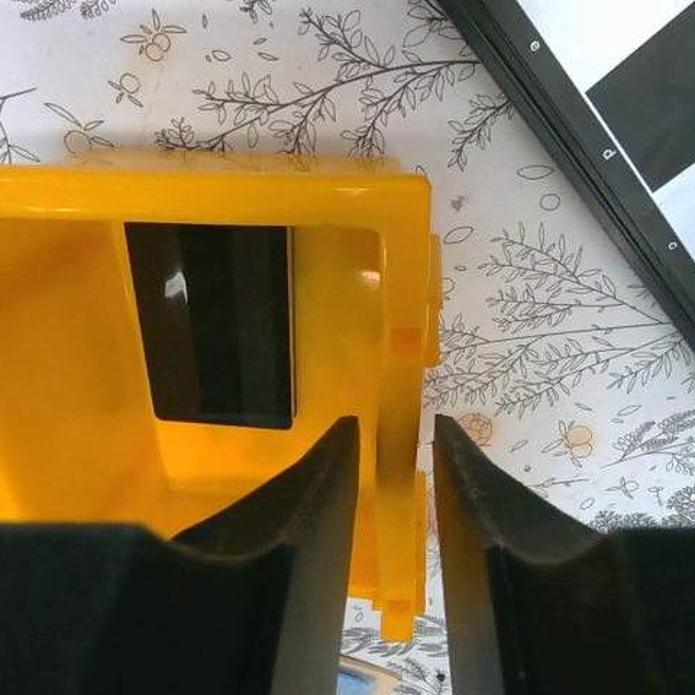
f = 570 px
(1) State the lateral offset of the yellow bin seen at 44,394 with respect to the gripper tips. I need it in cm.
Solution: 10.3cm left.
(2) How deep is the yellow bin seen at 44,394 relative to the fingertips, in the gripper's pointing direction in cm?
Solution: Approximately 1.6cm.
